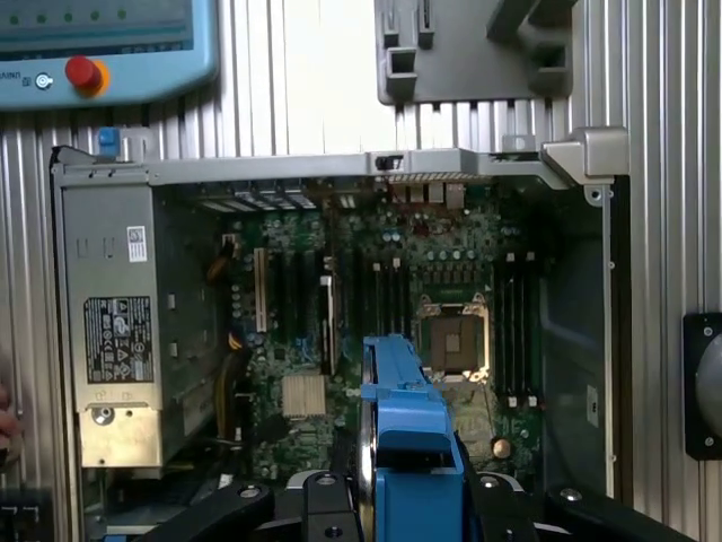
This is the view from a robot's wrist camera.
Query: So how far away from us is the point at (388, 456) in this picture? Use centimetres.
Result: 10.3
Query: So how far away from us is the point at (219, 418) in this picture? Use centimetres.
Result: 39.6
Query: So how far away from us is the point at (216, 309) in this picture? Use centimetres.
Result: 44.0
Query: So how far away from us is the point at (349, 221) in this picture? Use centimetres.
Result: 46.5
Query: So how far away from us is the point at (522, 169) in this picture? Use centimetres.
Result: 32.6
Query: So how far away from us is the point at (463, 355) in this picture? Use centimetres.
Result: 46.6
